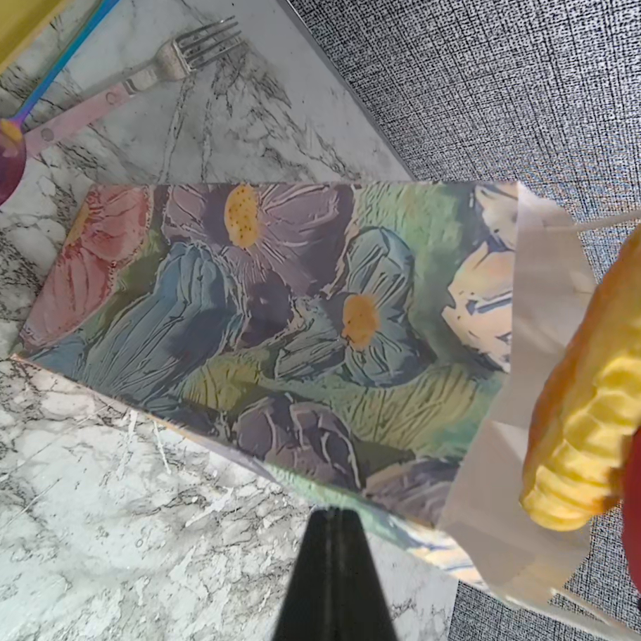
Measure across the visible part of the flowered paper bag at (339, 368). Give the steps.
Real span ≈ 9.8 cm
Opposite edges: (283, 482), (432, 183)
Apparent span = sqrt((432 - 283)^2 + (482 - 183)^2) = 334 px
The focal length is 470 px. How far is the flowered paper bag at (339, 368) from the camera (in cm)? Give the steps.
Depth = focal length * real span / apparent span = 470 * 9.8 / 334 = 13.8 cm
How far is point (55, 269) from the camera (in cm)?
28.0
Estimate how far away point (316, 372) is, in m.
0.151
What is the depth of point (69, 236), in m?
0.287
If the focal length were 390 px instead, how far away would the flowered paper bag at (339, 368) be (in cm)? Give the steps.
Depth = focal length * real span / apparent span = 390 * 9.8 / 334 = 11.4 cm
